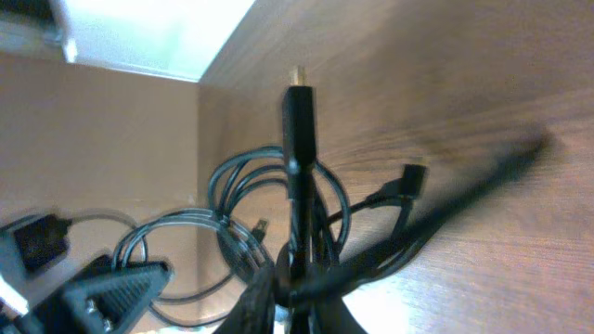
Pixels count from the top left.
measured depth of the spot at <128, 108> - 92 cm.
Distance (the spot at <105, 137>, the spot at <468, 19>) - 94 cm.
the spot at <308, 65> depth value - 47 cm.
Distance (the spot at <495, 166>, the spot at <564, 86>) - 7 cm.
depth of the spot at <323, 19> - 44 cm.
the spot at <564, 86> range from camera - 20 cm.
